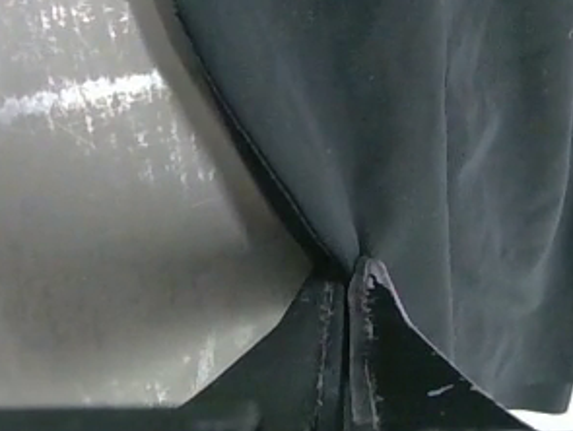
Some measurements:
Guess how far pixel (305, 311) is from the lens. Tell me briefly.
About 115 millimetres from the camera.
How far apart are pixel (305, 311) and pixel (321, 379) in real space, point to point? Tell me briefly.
approx 26 millimetres
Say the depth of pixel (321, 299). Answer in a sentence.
The camera is 121 millimetres from pixel (321, 299).
